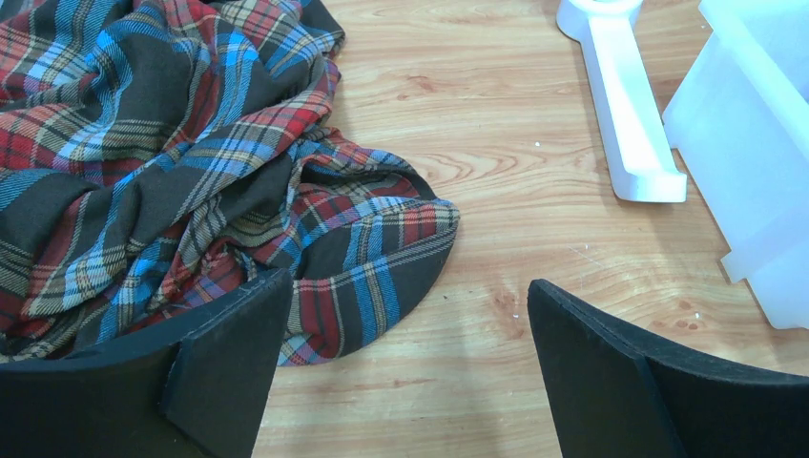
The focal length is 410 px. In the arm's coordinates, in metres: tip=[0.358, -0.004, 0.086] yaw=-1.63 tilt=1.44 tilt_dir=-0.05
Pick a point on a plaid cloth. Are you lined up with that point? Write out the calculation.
Plaid cloth: at (183, 183)
Where the gripper would land if it went straight down: (423, 346)
Error right in the image ≈ -0.102 m
Error up in the image ≈ 0.050 m
Image right, in the arm's axes = (cos(yaw), sin(yaw)) = (cos(-1.63), sin(-1.63)) = (-0.059, -0.998)
Image up, in the arm's axes = (-sin(yaw), cos(yaw)) = (0.998, -0.059)
Move = error right · image right + error up · image up = -0.102 · (-0.059, -0.998) + 0.050 · (0.998, -0.059) = (0.056, 0.099) m
Goal = tip + move = (0.358, -0.004) + (0.056, 0.099) = (0.414, 0.095) m
Distance to move = √(0.056² + 0.099²) = 0.114 m
Lined up (within 0.02 m)? 0.114 ≥ 0.02, so no
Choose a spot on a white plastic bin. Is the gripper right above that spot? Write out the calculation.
White plastic bin: at (736, 112)
Where the gripper would land if it went straight down: (423, 346)
Error right in the image ≈ 0.163 m
Error up in the image ≈ 0.101 m
Image right, in the arm's axes = (cos(yaw), sin(yaw)) = (cos(-1.63), sin(-1.63)) = (-0.059, -0.998)
Image up, in the arm's axes = (-sin(yaw), cos(yaw)) = (0.998, -0.059)
Move = error right · image right + error up · image up = 0.163 · (-0.059, -0.998) + 0.101 · (0.998, -0.059) = (0.091, -0.169) m
Goal = tip + move = (0.358, -0.004) + (0.091, -0.169) = (0.449, -0.173) m
Distance to move = √(0.091² + (-0.169)²) = 0.192 m
Lined up (within 0.02 m)? 0.192 ≥ 0.02, so no
